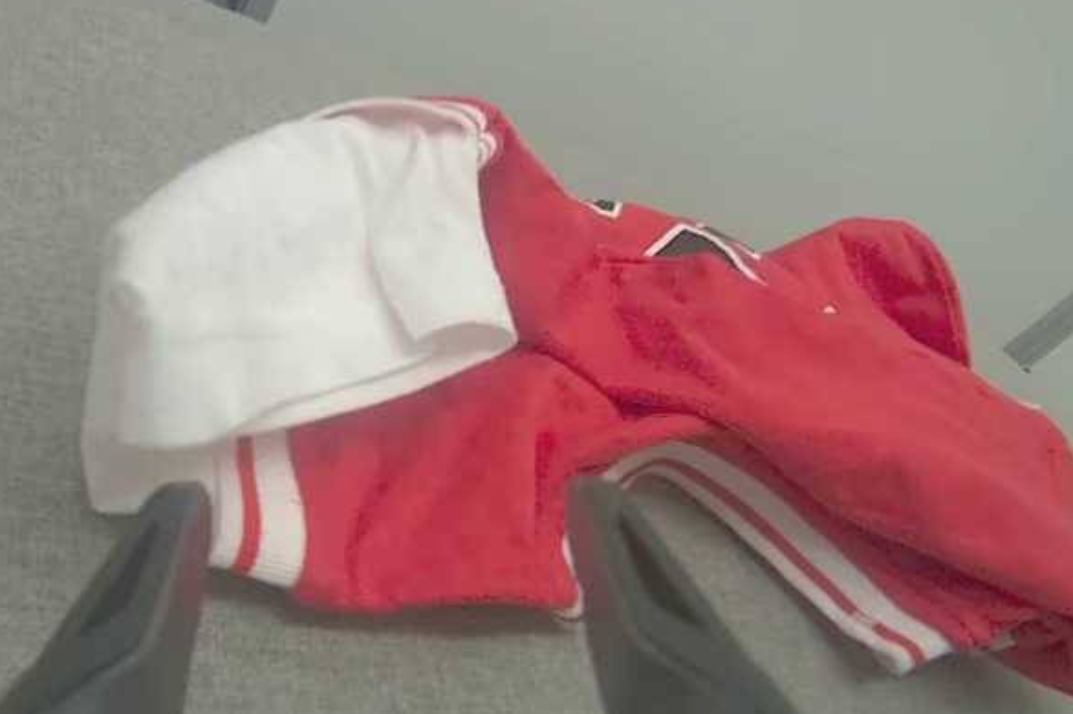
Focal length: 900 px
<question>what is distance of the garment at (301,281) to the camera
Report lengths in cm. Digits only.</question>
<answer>17.3</answer>
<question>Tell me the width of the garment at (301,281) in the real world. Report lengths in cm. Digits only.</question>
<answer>5.4</answer>
